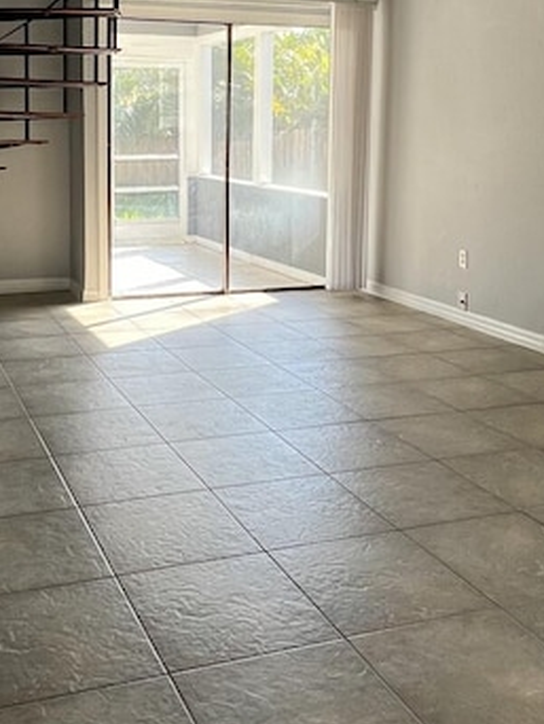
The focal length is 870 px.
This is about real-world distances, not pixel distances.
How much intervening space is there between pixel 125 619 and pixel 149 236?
7.51 m

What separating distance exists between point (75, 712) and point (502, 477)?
1.95 m

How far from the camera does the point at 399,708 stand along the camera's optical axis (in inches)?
84.3

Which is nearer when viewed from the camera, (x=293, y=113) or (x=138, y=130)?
(x=293, y=113)

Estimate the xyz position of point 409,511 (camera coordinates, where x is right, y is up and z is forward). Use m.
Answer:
(0.44, -0.47, 3.13)

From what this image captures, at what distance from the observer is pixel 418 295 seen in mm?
6436

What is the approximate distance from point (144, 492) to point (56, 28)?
4169 millimetres

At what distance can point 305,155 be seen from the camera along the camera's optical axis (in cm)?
731

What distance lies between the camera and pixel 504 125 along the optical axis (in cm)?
540

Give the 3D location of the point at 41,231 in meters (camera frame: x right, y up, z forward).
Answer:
(-1.77, 1.01, 6.42)

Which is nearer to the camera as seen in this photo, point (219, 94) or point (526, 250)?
point (526, 250)

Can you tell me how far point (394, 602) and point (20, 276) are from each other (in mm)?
4676

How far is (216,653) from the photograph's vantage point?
7.48 ft

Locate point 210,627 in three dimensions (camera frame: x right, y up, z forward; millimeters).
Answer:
(-173, -666, 2386)

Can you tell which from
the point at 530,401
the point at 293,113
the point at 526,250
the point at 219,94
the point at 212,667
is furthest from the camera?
the point at 219,94

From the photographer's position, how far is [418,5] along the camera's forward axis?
5.97 meters

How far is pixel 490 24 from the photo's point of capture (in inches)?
212

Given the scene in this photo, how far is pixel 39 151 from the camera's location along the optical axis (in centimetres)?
626

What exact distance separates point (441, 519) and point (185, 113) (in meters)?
7.04

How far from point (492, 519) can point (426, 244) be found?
347 centimetres

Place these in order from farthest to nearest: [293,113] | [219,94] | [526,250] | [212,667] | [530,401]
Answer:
1. [219,94]
2. [293,113]
3. [526,250]
4. [530,401]
5. [212,667]

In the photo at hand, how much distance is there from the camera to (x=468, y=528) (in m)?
3.03
